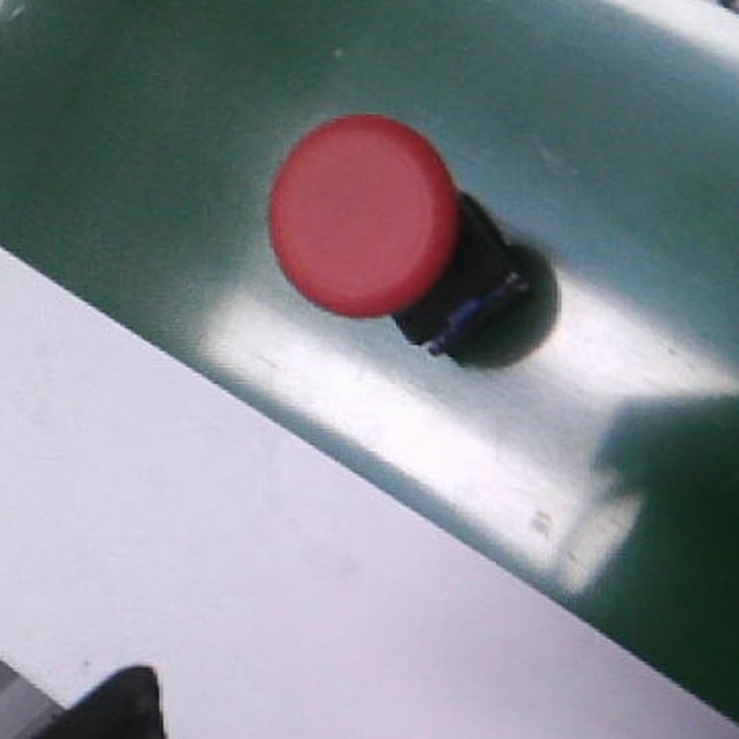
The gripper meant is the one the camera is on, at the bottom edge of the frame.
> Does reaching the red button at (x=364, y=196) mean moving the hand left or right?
Should be left.
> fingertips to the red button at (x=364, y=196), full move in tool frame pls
You'd move 0.9 in to the left, 2.0 in up and 3.6 in forward.
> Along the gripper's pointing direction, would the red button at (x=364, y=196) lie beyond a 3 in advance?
yes
